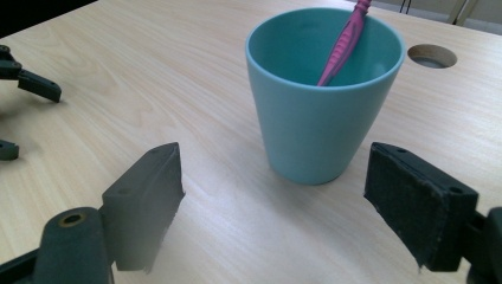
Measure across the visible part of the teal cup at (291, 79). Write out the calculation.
Physical size ≈ 7.8 cm
Edges: (247, 58), (374, 118)
Apparent size = √((374 - 247)² + (118 - 58)²) = 140 px
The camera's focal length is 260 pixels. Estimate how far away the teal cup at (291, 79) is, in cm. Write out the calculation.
Depth = focal length · physical size / apparent size = 260 · 7.8 / 140 = 14.5 cm
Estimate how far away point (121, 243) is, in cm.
6.8
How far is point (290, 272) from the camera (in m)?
0.161
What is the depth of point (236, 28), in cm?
36.9
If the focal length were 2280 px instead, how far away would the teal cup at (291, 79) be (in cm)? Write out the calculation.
Depth = focal length · physical size / apparent size = 2280 · 7.8 / 140 = 127.0 cm
